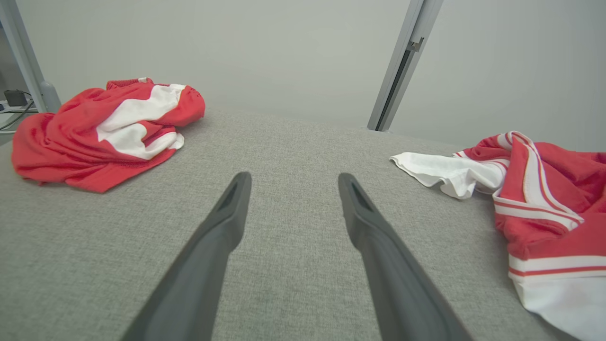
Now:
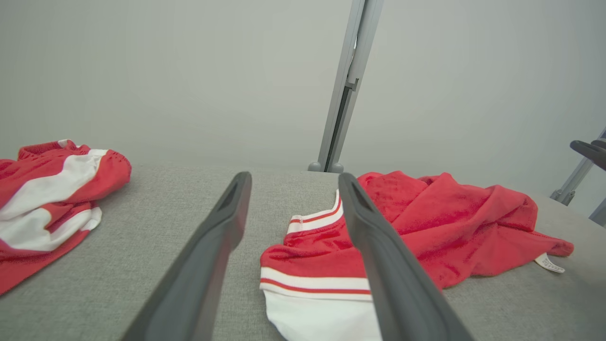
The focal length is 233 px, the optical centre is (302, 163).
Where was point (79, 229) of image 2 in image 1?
[167, 147]
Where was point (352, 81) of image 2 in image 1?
[416, 40]
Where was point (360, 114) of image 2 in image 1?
[417, 79]
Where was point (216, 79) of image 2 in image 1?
[274, 34]
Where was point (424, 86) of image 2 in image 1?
[495, 52]
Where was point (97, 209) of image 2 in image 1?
[180, 134]
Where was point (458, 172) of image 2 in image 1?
hidden
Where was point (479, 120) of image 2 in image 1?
[552, 96]
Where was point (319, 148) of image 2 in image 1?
[369, 114]
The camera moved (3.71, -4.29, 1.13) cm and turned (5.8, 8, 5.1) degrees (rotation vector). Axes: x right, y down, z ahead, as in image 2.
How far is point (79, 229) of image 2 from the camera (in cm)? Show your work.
Same point in image 1: (167, 147)
Lens distortion: too large to triangulate
Depth by eye ≈ 21.8 cm
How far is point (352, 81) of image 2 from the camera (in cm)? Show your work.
Same point in image 1: (416, 40)
Lens distortion: small
Without the rotation = (416, 40) rotated by (-5.8, -8, -5.1) degrees = (365, 67)
Disparity in y = 67 - 81 = -14 px
Pixels from centre = 67 - 163 = -96 px
Depth = (focal length * move down - pixels from centre * move ahead) / disparity = (233 * (-4.29) - (-96) * 1.13) / (-14) = (-999.57 - (-108.48)) / (-14) = -891.09 / (-14) = 63.6 cm
